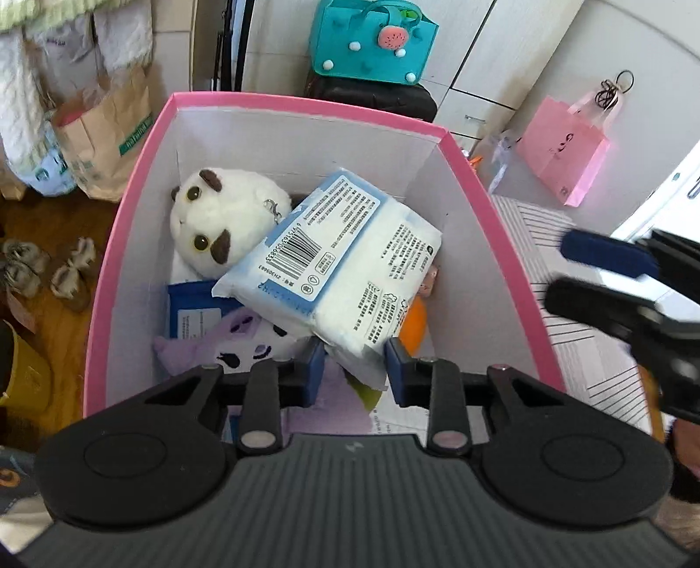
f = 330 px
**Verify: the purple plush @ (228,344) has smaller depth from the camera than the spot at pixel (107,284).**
no

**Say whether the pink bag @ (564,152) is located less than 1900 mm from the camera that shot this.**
yes

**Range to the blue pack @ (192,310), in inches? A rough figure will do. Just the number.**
8

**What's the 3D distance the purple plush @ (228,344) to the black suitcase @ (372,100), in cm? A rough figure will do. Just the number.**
76

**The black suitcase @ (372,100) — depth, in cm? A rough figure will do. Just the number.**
73

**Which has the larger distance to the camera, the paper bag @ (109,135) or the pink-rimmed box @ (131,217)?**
paper bag

